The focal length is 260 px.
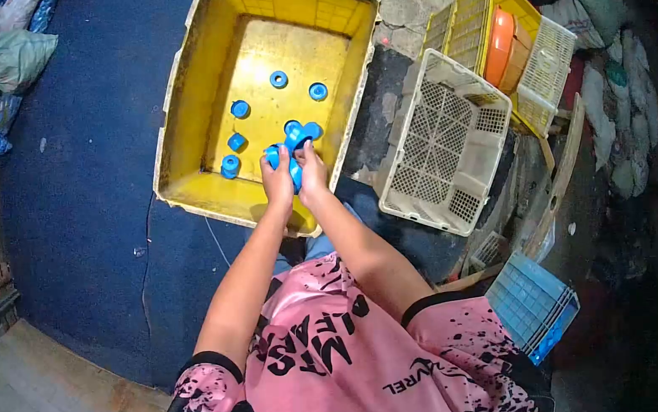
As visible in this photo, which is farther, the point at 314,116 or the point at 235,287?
the point at 314,116

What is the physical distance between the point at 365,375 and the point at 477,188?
75.1 centimetres

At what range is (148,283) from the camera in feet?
4.43

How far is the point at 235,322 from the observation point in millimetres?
327

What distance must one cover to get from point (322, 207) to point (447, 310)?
0.936 feet

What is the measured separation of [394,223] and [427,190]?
1.861ft

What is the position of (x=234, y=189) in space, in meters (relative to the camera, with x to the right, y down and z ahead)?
(-0.282, -0.051, 0.738)

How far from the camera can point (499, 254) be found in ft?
4.85

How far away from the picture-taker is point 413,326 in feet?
0.98

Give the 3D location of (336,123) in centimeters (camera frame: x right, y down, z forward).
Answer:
(2.7, -26.2, 80.0)

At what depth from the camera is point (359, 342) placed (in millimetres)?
279

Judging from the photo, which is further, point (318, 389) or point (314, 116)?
point (314, 116)

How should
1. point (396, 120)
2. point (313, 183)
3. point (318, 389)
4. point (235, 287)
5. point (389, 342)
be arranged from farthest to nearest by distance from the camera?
point (396, 120)
point (313, 183)
point (235, 287)
point (389, 342)
point (318, 389)

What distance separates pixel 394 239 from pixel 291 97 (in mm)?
1042

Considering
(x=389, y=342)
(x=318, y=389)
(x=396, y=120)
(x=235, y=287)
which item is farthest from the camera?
(x=396, y=120)

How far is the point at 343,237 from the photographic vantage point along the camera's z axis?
17.88 inches

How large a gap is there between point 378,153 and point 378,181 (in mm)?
90

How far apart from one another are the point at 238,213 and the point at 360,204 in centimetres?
88.9

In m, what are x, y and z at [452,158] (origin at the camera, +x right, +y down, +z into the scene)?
(0.445, -0.170, 0.841)

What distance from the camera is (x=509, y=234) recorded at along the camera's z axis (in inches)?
66.79

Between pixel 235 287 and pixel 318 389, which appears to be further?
pixel 235 287

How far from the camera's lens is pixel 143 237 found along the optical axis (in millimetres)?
1230

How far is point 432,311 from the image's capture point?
301 mm
